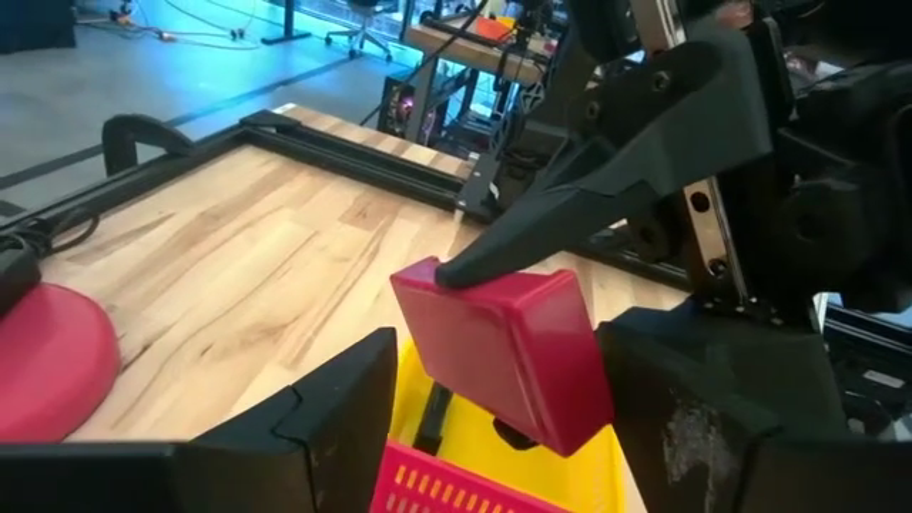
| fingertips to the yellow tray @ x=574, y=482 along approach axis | 5.7 in |
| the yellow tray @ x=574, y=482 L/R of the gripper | Right |
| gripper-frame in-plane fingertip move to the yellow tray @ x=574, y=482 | 2.7 in right, then 7.6 in down |
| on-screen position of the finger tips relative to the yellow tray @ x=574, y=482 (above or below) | Above |
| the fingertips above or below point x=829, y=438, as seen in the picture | Above |
